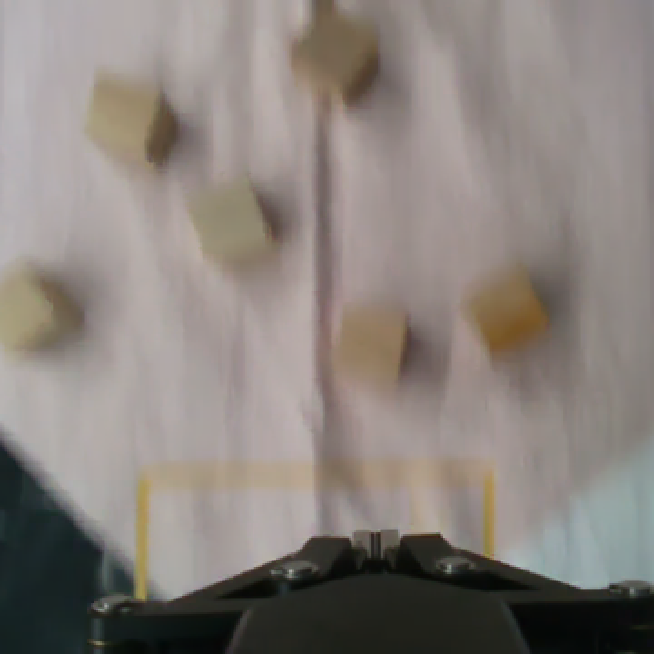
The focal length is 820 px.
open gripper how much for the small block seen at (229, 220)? 3.0 centimetres
